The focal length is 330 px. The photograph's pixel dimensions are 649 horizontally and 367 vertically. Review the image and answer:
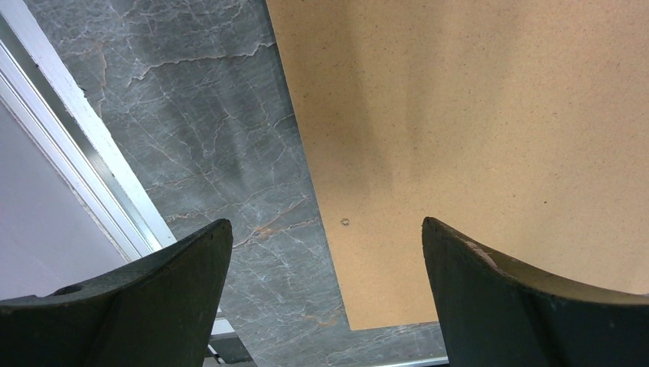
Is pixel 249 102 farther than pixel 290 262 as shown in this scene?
No

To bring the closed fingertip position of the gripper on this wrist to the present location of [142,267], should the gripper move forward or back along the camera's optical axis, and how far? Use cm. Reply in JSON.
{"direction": "back", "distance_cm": 5.9}

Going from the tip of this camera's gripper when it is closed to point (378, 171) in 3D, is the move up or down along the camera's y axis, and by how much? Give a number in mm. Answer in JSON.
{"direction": "up", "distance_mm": 25}

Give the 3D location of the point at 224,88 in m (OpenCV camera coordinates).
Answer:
(-0.046, -0.042, 0.144)

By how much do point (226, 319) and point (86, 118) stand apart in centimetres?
16.0

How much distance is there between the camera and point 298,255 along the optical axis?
0.675ft

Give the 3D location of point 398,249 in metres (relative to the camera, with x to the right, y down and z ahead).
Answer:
(0.042, 0.040, 0.203)

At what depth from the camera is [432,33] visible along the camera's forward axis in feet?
0.44

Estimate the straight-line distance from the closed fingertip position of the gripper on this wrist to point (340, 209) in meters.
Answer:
0.04

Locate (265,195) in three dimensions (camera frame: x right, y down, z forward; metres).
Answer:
(-0.034, 0.006, 0.178)

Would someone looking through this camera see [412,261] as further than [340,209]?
Yes

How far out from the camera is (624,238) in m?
0.20

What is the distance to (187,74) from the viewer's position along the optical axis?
140 mm

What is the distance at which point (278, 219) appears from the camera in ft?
0.62

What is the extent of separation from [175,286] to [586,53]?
18.1 cm

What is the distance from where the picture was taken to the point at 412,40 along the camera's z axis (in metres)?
0.13

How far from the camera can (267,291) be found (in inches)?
8.84

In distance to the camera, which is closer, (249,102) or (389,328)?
(249,102)

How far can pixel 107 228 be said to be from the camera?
0.25 metres

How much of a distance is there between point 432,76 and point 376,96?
0.083 ft

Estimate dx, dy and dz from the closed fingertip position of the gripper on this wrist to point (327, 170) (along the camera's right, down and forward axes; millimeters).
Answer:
(1, -26, 19)

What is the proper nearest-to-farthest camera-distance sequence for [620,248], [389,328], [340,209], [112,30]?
[112,30], [340,209], [620,248], [389,328]

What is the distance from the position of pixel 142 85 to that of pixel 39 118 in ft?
0.24

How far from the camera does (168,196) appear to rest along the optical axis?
0.578ft

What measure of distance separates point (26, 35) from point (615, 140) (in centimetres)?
27.8

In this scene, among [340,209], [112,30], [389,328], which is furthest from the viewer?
[389,328]

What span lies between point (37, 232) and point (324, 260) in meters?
0.18
